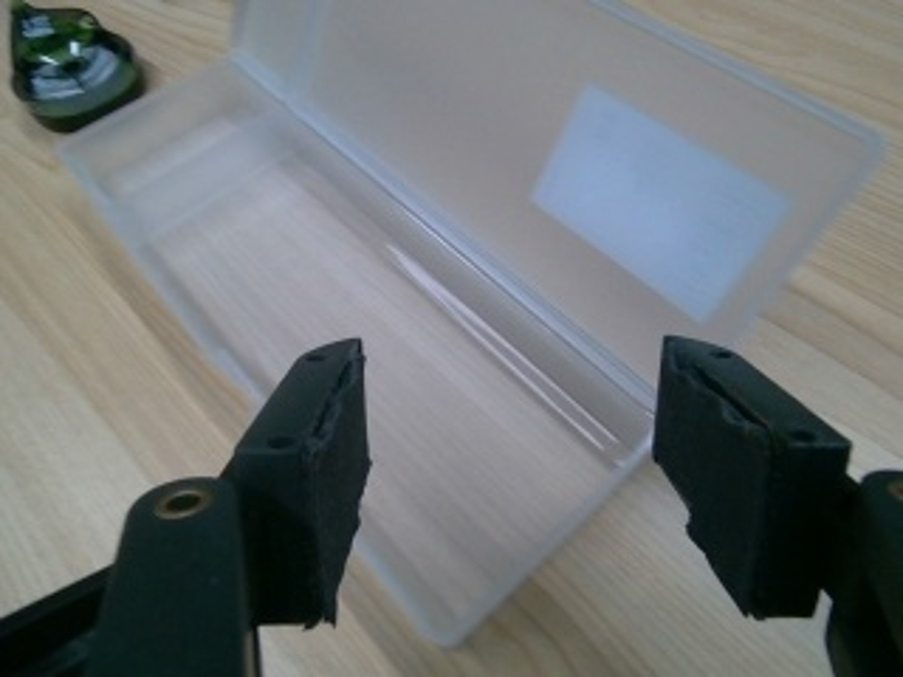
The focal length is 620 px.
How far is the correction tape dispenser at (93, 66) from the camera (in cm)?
25.4
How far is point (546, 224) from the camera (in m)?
0.204
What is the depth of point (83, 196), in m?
0.228
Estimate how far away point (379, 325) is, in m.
0.189
